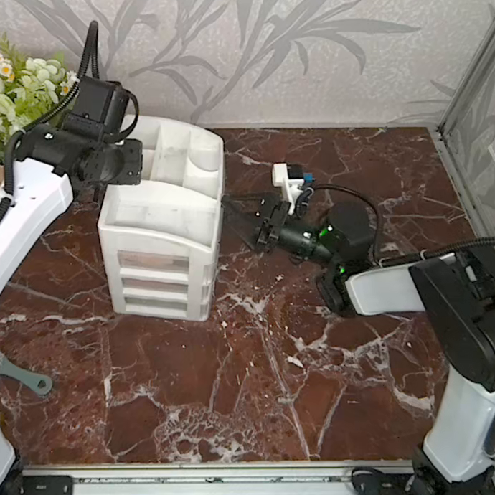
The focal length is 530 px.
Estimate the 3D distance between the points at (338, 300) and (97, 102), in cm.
44.1
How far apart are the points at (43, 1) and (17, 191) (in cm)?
61.5
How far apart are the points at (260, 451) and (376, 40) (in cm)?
81.7
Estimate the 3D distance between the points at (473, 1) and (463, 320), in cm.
76.9
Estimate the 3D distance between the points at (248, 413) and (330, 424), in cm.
12.7
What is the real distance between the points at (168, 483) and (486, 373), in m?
0.496
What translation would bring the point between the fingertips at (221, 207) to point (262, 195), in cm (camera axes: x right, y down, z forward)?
5.7, -2.2, -5.8
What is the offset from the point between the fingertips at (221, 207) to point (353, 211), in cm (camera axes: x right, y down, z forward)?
17.8, -0.2, -10.7
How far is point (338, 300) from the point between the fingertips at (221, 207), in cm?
22.6
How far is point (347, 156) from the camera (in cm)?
117.5
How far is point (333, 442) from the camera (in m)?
0.809
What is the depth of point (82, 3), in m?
1.033
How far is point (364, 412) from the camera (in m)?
0.836
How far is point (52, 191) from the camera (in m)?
0.542
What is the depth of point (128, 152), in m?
0.747
